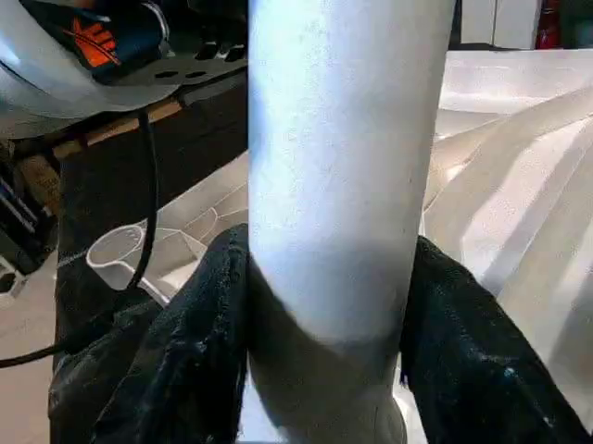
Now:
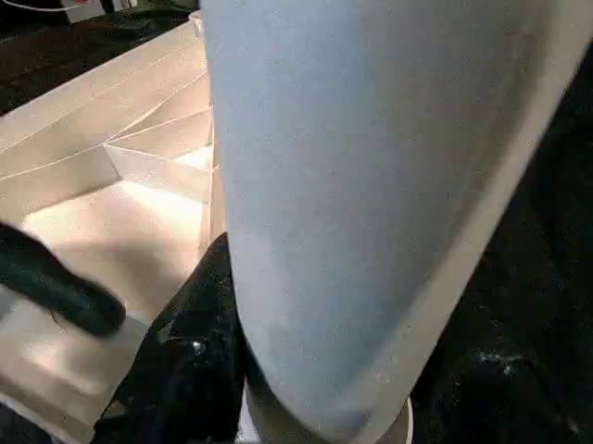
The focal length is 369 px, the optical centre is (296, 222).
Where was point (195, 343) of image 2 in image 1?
on the gripper
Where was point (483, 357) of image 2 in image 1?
on the gripper
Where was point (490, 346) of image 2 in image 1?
on the gripper
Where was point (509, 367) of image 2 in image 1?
on the gripper
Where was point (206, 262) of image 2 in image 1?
on the gripper
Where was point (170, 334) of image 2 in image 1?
on the gripper
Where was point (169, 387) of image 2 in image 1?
on the gripper
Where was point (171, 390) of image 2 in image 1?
on the gripper
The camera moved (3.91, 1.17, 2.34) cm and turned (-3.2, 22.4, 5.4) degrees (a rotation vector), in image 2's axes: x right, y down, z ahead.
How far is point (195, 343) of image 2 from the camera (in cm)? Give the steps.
In image 1: it moves with the camera, so can't triangulate
Estimated depth ≈ 6.3 cm
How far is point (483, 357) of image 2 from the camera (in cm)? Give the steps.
In image 1: it moves with the camera, so can't triangulate
Estimated depth ≈ 6.2 cm
